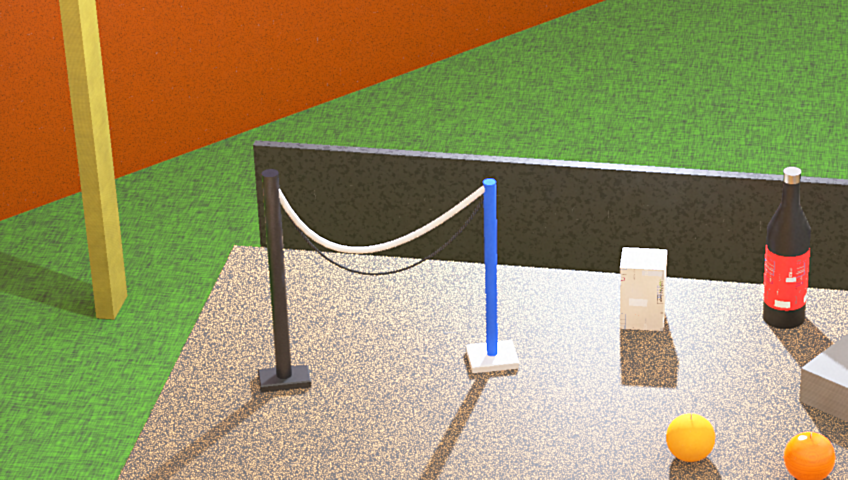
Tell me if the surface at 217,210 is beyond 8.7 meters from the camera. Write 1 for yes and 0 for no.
0
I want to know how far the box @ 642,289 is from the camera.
Roughly 4.17 meters.
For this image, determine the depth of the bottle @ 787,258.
Roughly 4.13 meters.
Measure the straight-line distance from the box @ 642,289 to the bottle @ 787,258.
Roughly 0.26 meters.
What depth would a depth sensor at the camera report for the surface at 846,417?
Roughly 3.95 meters.
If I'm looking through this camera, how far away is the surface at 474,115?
Roughly 6.77 meters.
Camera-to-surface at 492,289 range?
Roughly 4.06 meters.
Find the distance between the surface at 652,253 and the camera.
Roughly 4.19 meters.
